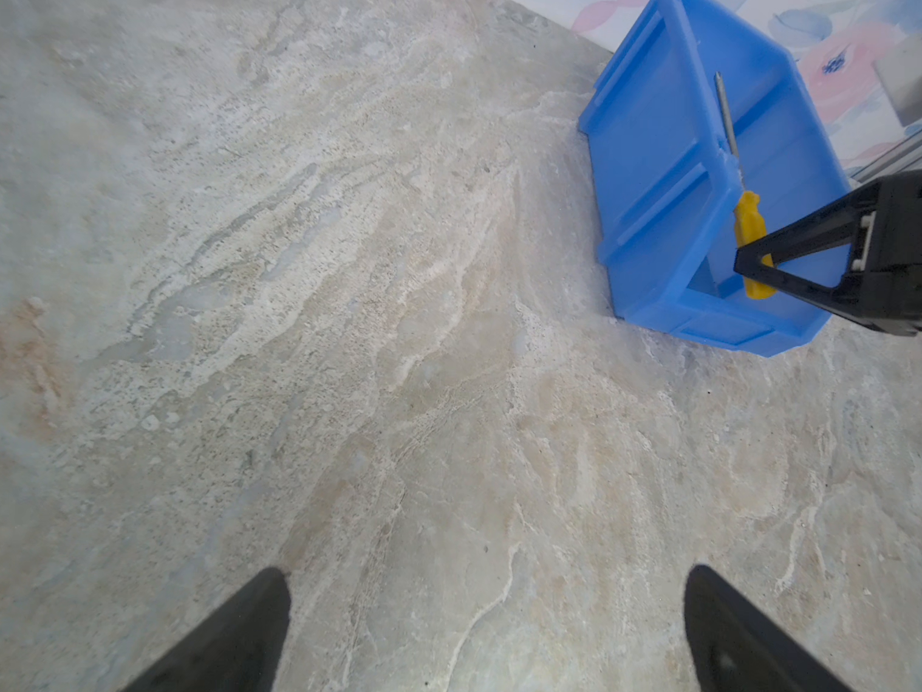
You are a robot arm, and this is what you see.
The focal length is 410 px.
the screwdriver lateral offset from jaws (cm; count right as positive):
+17.5
distance from camera to the screwdriver (cm):
27.6
